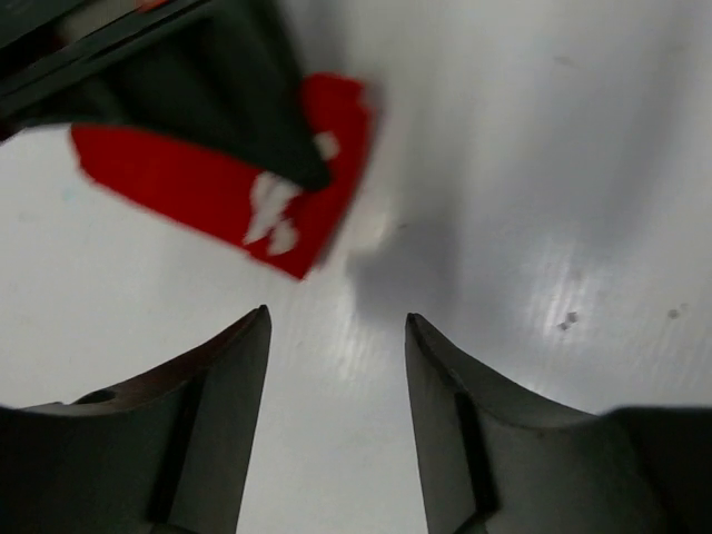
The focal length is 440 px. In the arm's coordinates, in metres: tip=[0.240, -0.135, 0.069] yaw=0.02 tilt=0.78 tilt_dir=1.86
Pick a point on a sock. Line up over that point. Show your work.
Sock: pixel (211, 189)
Where the gripper would land: (376, 290)
Offset right in the image: about -0.078 m
Offset up in the image: about 0.048 m
Image right, in the arm's axes = (cos(yaw), sin(yaw)) = (cos(0.02), sin(0.02)) = (1.000, 0.020)
Image up, in the arm's axes = (-sin(yaw), cos(yaw)) = (-0.020, 1.000)
Move = offset right * image right + offset up * image up = -0.078 * (1.000, 0.020) + 0.048 * (-0.020, 1.000) = (-0.079, 0.046) m
New position = tip + move = (0.240, -0.135) + (-0.079, 0.046) = (0.161, -0.089) m
Length of the move = sqrt((-0.079)^2 + 0.046^2) = 0.091 m
Lined up already (within 0.02 m)? 0.091 >= 0.02, so no
